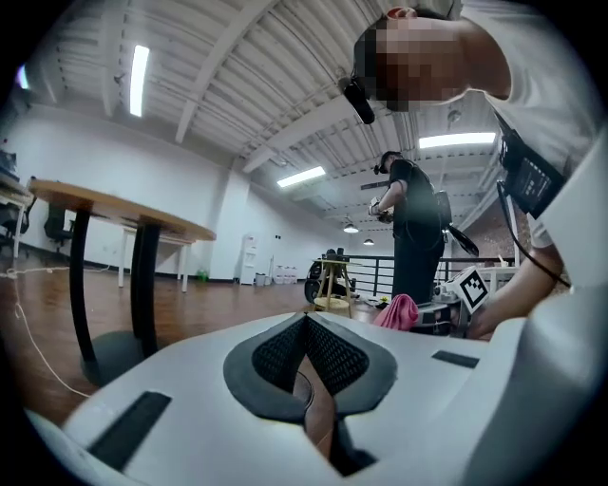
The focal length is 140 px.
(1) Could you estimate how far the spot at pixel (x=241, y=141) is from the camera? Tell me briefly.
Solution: From where the picture was taken, the spot at pixel (x=241, y=141) is about 2.64 meters away.
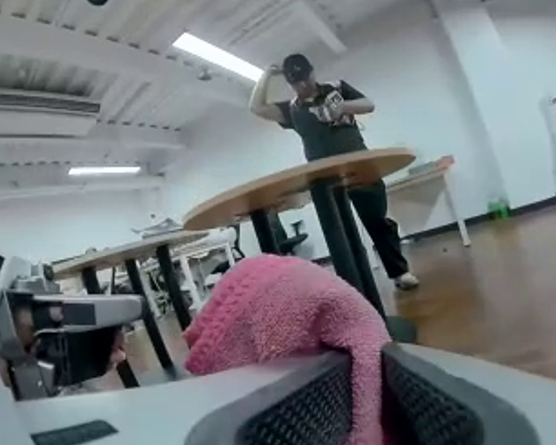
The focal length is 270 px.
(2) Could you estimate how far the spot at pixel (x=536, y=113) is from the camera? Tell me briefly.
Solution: From where the picture was taken, the spot at pixel (x=536, y=113) is about 1.92 meters away.
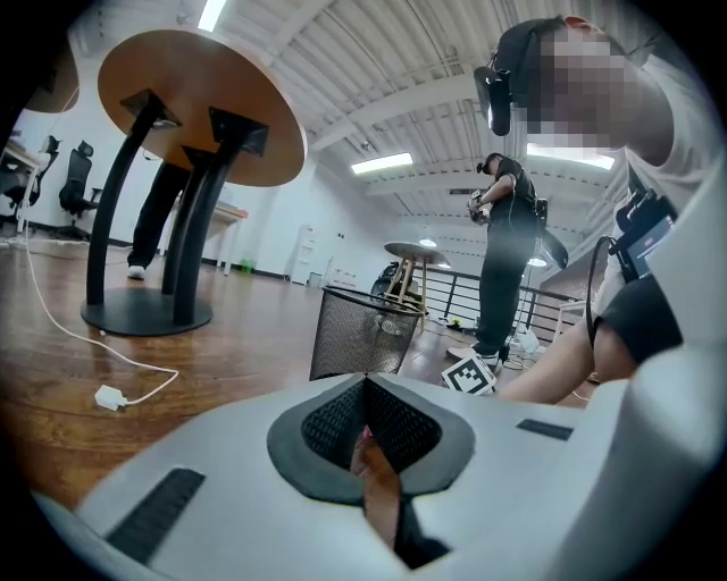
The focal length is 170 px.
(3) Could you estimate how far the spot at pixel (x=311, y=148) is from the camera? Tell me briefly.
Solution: From where the picture was taken, the spot at pixel (x=311, y=148) is about 2.77 meters away.
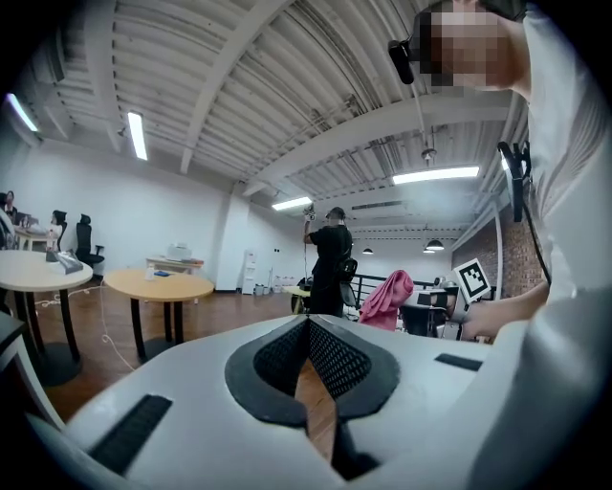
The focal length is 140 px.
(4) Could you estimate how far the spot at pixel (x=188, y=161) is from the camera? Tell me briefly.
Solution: From where the picture was taken, the spot at pixel (x=188, y=161) is about 2.22 meters away.
